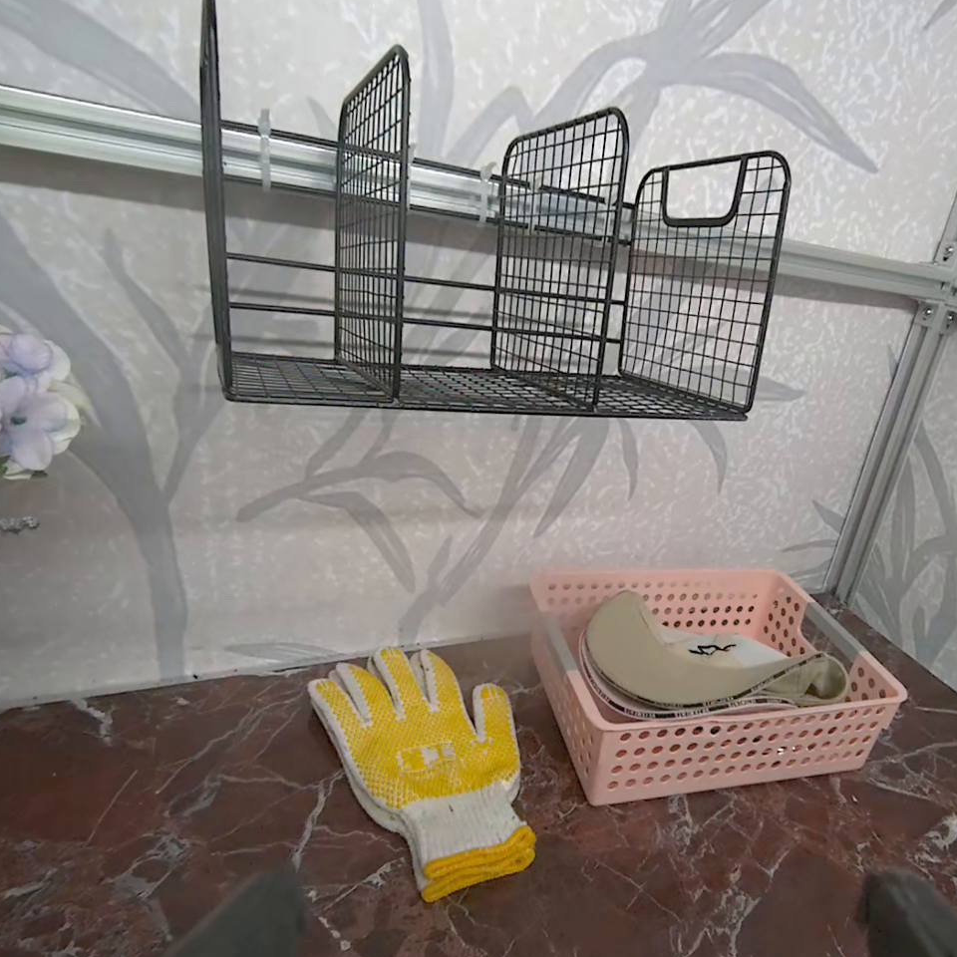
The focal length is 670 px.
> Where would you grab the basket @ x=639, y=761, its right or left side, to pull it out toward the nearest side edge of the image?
right
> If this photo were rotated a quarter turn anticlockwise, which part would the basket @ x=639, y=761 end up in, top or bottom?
top
